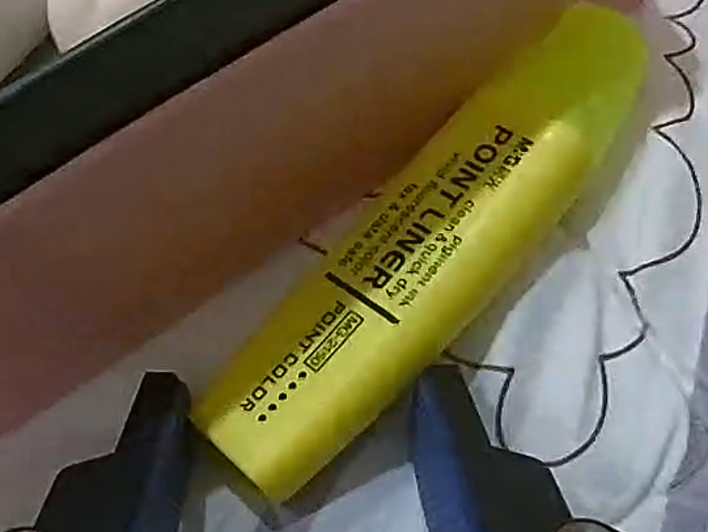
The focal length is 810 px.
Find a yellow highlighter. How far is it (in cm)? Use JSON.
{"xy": [440, 239], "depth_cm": 12.0}
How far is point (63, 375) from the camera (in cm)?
11.8
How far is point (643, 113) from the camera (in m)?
0.144
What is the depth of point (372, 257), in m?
0.121
